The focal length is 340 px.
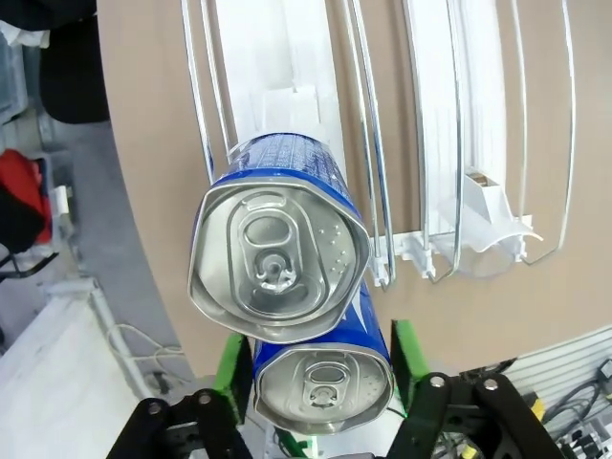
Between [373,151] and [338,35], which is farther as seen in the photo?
[373,151]

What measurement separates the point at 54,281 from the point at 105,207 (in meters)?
0.536

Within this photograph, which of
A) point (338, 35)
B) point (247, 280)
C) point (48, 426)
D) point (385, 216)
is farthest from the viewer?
point (48, 426)

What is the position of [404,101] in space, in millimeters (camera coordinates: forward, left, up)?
(202, -59, 93)

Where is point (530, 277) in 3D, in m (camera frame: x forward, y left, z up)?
(0.269, -0.197, -0.028)

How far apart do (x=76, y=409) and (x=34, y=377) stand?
27.7 centimetres

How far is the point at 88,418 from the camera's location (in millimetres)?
1139

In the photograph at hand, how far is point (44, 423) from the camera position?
2.843 ft

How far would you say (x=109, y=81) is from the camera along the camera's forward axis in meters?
0.188

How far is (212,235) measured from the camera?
0.088 m

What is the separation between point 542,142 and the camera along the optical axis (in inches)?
8.52

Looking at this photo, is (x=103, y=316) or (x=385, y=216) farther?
(x=103, y=316)

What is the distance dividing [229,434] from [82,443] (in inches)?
60.86

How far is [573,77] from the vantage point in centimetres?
19.0

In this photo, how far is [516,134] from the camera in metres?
0.215

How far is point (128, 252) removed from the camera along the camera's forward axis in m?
1.260

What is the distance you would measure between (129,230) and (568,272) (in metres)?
1.353

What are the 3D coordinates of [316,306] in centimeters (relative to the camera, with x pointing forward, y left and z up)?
(9.9, -0.1, -1.7)

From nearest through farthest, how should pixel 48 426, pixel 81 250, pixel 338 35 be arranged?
pixel 338 35 → pixel 48 426 → pixel 81 250

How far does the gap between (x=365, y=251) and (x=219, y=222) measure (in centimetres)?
4.0

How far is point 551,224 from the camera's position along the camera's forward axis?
0.247m

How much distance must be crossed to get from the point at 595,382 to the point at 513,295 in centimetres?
62.6

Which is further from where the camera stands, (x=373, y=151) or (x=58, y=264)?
(x=58, y=264)
